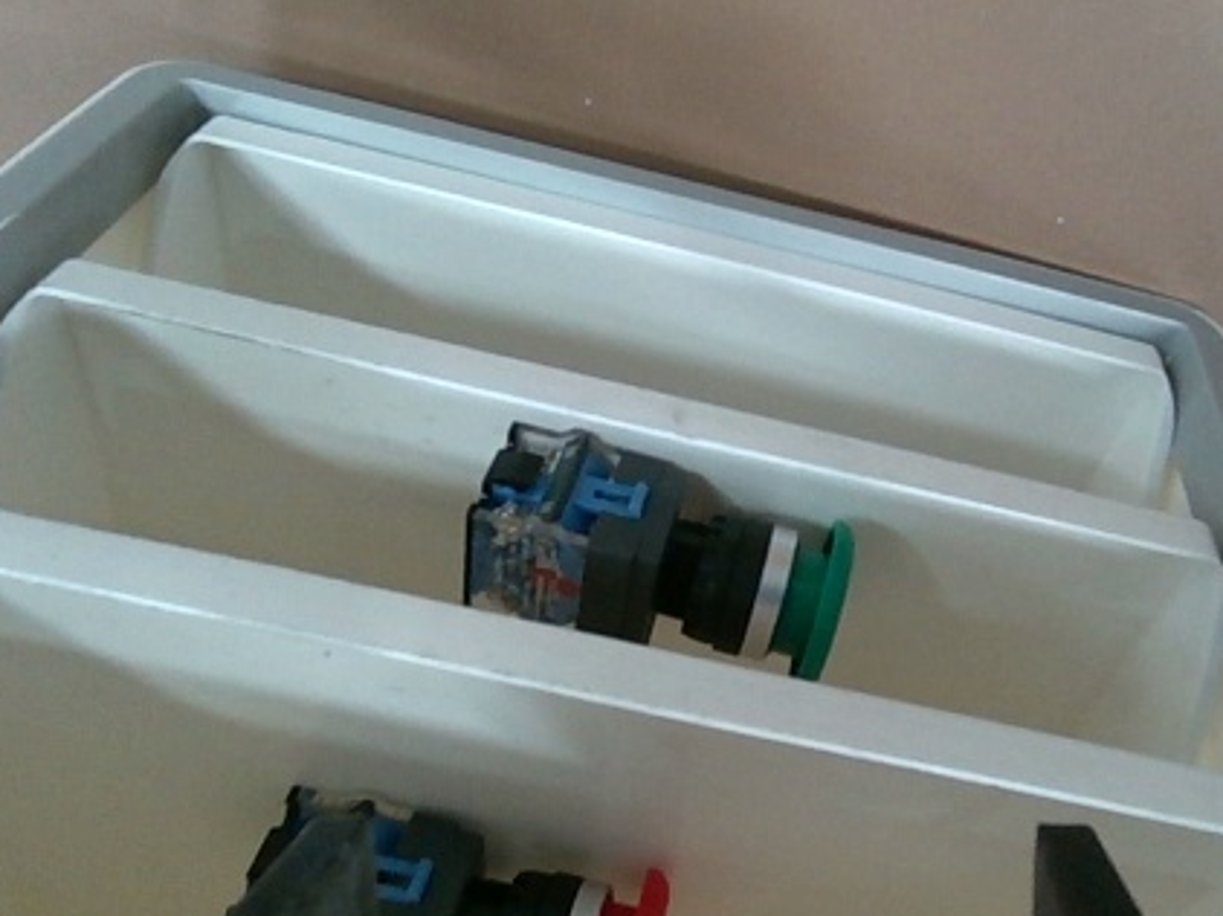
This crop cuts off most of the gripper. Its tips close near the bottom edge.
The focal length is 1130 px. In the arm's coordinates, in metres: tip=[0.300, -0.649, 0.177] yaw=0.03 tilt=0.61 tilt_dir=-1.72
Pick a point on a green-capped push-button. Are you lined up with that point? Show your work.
Green-capped push-button: at (653, 572)
Spot straight below the gripper: (734, 732)
Offset right in the picture: about -0.022 m
Offset up in the picture: about -0.008 m, after correcting for the viewing angle (in raw pixels, the point is above the landing spot)
Picture right, in the arm's axes = (cos(yaw), sin(yaw)) = (cos(0.03), sin(0.03)) = (1.000, 0.030)
Picture up, in the arm's axes = (-sin(yaw), cos(yaw)) = (-0.030, 1.000)
Move = offset right * picture right + offset up * picture up = -0.022 * (1.000, 0.030) + (-0.008) * (-0.030, 1.000) = (-0.022, -0.009) m
Goal = tip + move = (0.300, -0.649) + (-0.022, -0.009) = (0.278, -0.658) m
Length of the move = sqrt((-0.022)^2 + (-0.009)^2) = 0.024 m
Lined up (within 0.02 m)? 0.024 >= 0.02, so no
